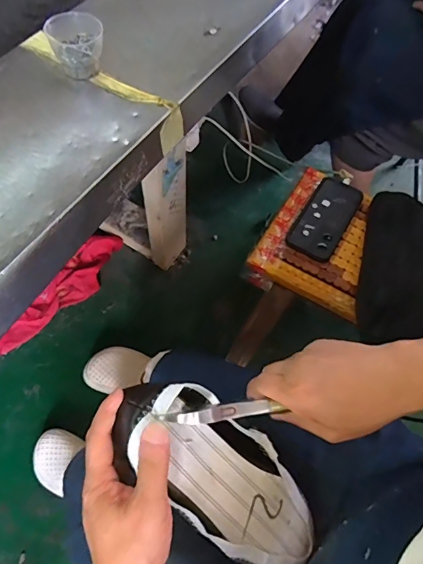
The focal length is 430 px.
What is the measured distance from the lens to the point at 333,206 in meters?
0.742

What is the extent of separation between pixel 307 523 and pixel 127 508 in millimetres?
234

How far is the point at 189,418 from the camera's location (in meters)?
0.343

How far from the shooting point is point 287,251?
0.703 m

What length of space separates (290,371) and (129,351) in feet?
2.416

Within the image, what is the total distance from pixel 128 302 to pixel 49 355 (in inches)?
9.51

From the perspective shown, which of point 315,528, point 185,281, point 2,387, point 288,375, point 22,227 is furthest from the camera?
point 185,281

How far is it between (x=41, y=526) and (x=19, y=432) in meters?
0.209

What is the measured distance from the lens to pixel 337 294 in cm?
67.4

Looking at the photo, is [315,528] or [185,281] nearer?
[315,528]

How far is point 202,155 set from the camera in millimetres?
1271

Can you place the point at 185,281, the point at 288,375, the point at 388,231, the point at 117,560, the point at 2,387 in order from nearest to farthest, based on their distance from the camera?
the point at 117,560 < the point at 288,375 < the point at 388,231 < the point at 2,387 < the point at 185,281

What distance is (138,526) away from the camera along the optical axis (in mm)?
302

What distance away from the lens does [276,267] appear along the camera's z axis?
2.282 ft

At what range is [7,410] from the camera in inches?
39.91

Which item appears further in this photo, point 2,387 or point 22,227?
point 2,387

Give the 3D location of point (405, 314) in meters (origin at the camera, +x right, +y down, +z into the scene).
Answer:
(0.289, 0.049, 0.634)

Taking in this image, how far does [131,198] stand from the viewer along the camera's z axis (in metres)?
1.210

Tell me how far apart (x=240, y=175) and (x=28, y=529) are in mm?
927

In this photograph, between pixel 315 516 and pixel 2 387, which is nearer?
pixel 315 516

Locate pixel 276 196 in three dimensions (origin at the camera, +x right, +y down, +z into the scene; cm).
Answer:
(21.1, -27.8, 138.4)

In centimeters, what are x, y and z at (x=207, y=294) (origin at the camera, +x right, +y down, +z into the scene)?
(-1.0, 3.5, 117.1)

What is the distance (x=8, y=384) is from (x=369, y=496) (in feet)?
2.947
